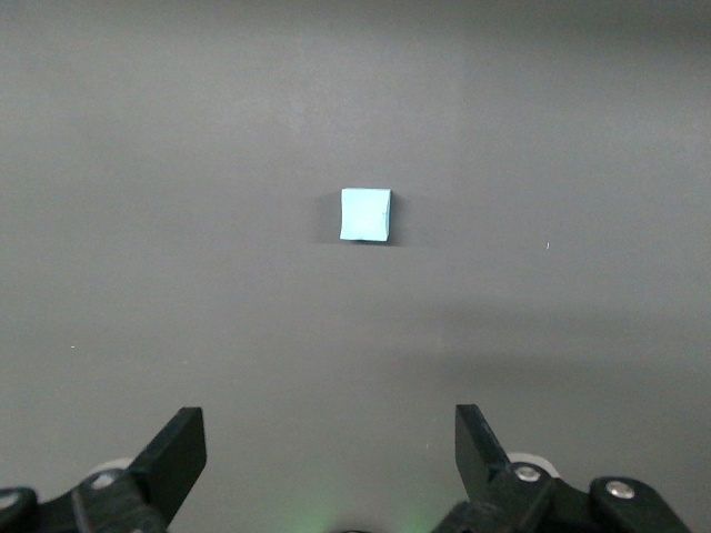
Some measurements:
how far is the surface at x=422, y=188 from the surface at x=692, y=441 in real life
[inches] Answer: 20.2 in
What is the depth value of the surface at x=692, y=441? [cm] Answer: 59.2 cm
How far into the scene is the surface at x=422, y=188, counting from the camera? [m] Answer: 0.571 m
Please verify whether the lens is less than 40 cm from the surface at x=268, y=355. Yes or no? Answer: no
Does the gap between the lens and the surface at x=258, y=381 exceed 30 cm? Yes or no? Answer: yes
